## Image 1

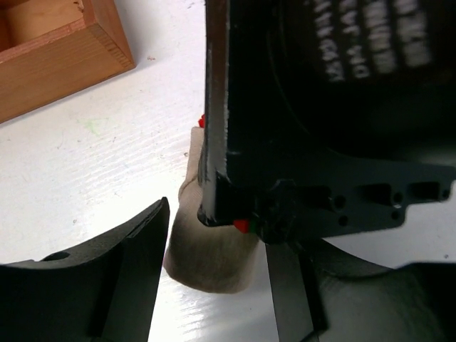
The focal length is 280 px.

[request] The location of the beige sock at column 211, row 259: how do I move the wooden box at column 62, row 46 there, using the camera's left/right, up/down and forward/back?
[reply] 8.7cm right / 11.3cm down / 2.7cm back
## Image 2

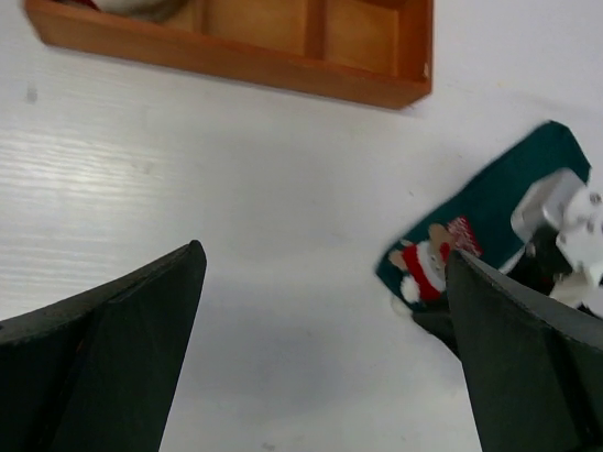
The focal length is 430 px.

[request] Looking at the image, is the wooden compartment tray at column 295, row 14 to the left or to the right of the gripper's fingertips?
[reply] left
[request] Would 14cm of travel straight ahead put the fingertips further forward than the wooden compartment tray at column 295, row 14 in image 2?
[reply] no
